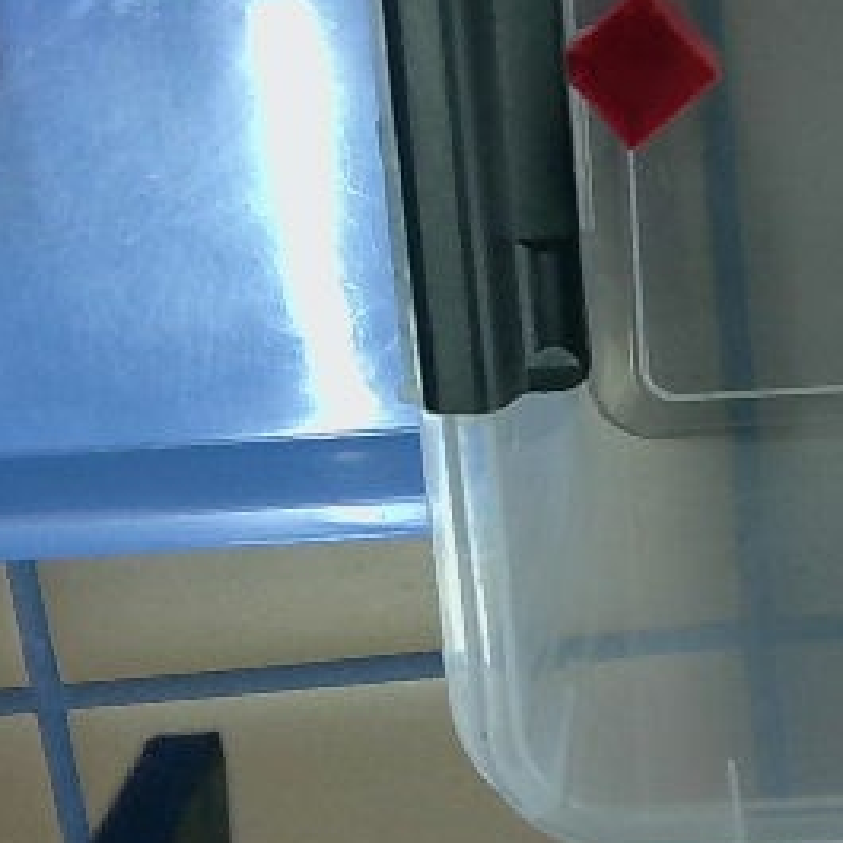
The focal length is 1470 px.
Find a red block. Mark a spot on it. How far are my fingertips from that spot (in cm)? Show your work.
Where the fingertips would meet: pixel (670, 757), depth: about 16.0 cm
Red block: pixel (644, 65), depth: about 38.1 cm
Forward = object depth - fingertip depth = 38.1 - 16.0 = 22.1 cm
Right of the fingertips: about 1.0 cm
Down from the fingertips: about -10.0 cm
Straight-line distance = sqrt(forward^2 + right^2 + down^2) = sqrt(22.1^2 + 1.0^2 + (-10.0)^2) = 24.3 cm
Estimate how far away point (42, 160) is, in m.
0.448
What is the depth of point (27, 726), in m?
0.495
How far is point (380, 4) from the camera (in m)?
0.265
